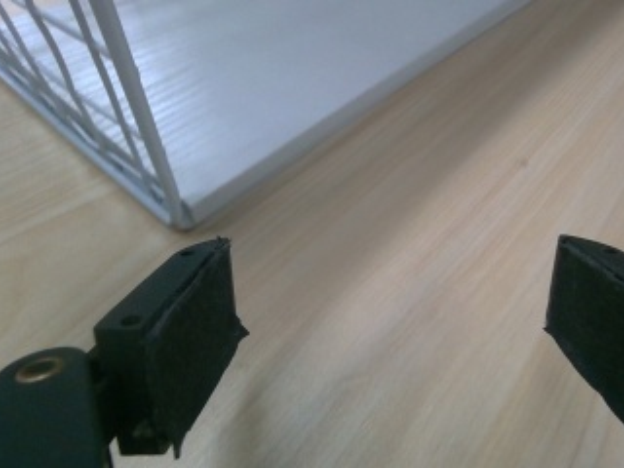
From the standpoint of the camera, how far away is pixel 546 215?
16.7cm

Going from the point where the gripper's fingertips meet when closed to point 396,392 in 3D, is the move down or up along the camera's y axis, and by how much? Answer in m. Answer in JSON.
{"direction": "down", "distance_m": 0.040}

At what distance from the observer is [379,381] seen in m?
0.126

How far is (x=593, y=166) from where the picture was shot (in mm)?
186

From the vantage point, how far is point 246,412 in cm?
12.1

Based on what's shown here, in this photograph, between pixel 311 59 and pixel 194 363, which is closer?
pixel 194 363

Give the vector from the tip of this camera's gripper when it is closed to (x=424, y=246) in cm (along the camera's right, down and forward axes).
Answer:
(2.2, -0.3, 4.4)

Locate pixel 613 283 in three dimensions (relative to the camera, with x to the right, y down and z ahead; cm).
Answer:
(5.4, 0.9, 7.1)

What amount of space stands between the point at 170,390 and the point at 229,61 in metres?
0.182

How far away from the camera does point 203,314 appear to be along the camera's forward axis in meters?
0.083

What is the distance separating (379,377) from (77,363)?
0.283 ft

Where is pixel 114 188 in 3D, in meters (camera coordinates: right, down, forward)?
(-0.076, -0.018, 0.170)

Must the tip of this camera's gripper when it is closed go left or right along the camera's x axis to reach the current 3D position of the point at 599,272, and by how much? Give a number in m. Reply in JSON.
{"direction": "right", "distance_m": 0.034}

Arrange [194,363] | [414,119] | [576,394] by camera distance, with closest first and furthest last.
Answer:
[194,363], [576,394], [414,119]

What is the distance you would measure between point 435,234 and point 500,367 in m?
0.053

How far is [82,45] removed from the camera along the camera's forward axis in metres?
0.215

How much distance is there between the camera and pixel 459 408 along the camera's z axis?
121 mm

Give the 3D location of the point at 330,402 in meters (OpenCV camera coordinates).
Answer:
(0.006, 0.049, 0.123)

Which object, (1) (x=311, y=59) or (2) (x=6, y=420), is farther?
(1) (x=311, y=59)

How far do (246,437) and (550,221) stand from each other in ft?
0.457

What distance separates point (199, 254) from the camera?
0.294ft

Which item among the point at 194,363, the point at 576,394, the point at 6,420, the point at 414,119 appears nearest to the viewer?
the point at 6,420

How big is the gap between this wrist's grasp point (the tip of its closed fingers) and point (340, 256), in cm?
4.2

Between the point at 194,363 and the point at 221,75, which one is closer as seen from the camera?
the point at 194,363

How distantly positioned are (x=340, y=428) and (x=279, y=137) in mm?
119

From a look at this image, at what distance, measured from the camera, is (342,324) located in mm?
137

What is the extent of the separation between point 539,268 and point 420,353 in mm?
60
